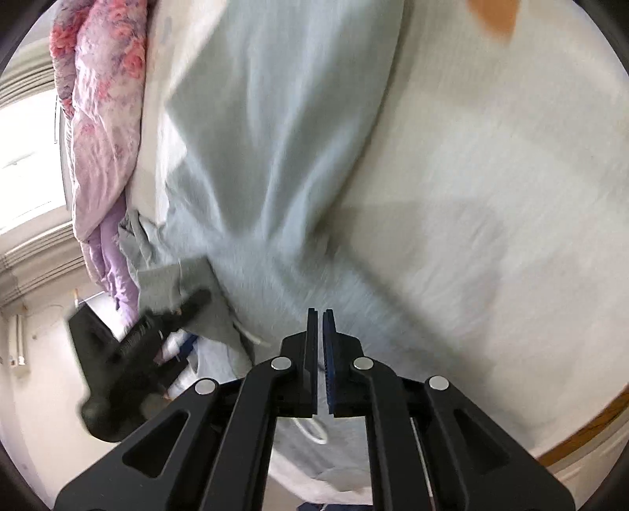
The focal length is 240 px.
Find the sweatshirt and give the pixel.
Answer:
[274,157]

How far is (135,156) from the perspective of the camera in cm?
35.3

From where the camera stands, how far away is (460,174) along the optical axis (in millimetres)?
97

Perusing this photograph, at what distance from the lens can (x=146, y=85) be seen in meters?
0.275

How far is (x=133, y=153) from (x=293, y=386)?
1.653 ft

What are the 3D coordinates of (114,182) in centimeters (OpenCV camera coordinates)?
(-45.8, -16.5, 39.7)

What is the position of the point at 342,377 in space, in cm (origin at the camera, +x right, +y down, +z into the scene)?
(1.0, 4.3, 7.7)

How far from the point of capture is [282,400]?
0.219 ft

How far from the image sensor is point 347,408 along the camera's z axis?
67mm

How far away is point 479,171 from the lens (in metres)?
0.091

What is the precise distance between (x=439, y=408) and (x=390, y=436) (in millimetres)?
20

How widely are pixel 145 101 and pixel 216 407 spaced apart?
1.579 ft

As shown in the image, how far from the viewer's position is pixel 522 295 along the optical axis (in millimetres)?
90

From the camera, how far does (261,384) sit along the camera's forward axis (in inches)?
2.64

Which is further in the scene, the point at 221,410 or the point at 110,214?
the point at 110,214
